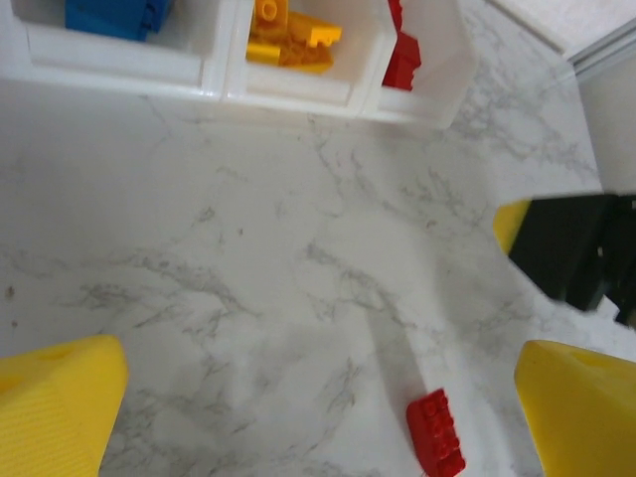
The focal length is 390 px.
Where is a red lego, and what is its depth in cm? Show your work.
Pixel: (431, 424)
Edge pixels: (413, 442), (454, 430)
Span in the image = sqrt((454 - 413)^2 + (442 - 430)^2) = 43 px
True span: about 3.4 cm
Depth = focal length * true span / span in the image = 390 * 3.4 / 43 = 30.8 cm
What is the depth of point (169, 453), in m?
0.220
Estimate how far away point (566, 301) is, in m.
0.196
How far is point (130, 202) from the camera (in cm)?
24.5
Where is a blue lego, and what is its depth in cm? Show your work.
Pixel: (122, 19)
Edge pixels: (66, 20), (164, 20)
Span in the image = 164 - 66 = 98 px
True span: about 6.1 cm
Depth = focal length * true span / span in the image = 390 * 6.1 / 98 = 24.3 cm
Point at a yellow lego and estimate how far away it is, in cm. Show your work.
Pixel: (308, 29)
Edge pixels: (288, 24), (338, 41)
Span in the image = sqrt((338 - 288)^2 + (41 - 24)^2) = 53 px
True span: about 4.2 cm
Depth = focal length * true span / span in the image = 390 * 4.2 / 53 = 30.9 cm
